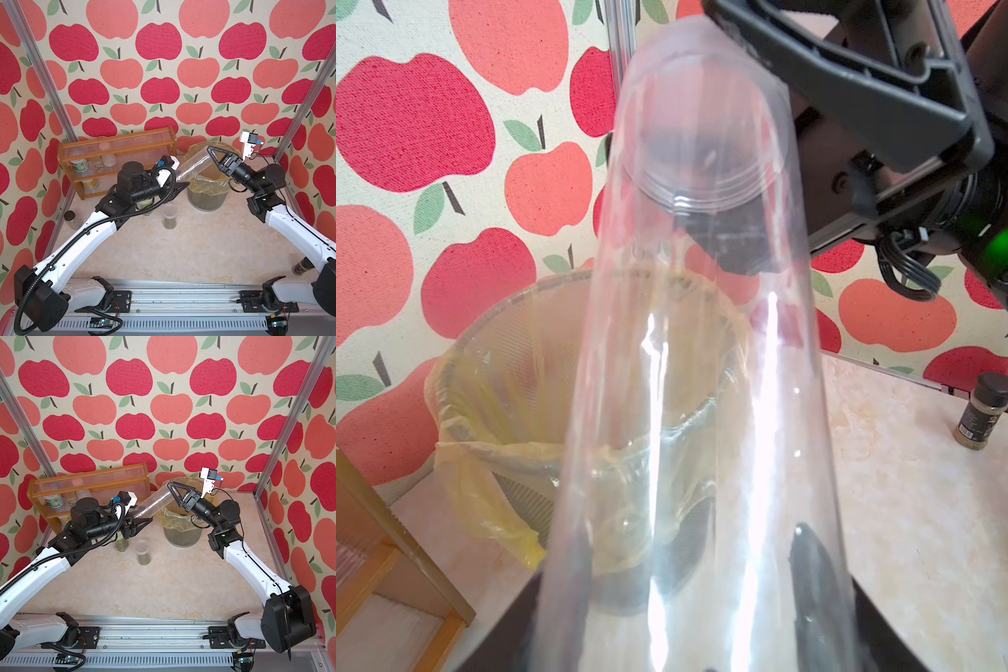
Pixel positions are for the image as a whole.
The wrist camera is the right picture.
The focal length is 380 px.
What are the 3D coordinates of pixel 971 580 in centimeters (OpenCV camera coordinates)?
(32.6, 24.8, 39.6)

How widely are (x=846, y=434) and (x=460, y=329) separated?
59.3 cm

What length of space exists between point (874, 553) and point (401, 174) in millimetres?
696

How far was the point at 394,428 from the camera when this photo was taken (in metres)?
0.525

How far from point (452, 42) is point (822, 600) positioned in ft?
2.105

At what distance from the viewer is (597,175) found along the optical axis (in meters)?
0.730

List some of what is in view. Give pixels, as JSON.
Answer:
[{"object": "tall slim jar", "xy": [700, 348]}, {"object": "clear bin", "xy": [485, 407]}]

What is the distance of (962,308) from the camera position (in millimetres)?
592

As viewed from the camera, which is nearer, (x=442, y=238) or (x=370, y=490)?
(x=370, y=490)

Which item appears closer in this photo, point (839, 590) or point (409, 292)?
point (839, 590)

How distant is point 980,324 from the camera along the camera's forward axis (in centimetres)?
59.2

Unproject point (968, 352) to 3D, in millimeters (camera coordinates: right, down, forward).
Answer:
(513, 26, 624)

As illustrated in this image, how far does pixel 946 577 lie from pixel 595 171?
770 mm

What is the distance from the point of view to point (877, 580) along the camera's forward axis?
40.4cm

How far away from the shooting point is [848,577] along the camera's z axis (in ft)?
0.226

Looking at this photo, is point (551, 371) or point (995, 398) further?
point (995, 398)

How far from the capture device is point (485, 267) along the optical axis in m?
0.584

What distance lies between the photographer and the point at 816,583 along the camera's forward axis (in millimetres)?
62
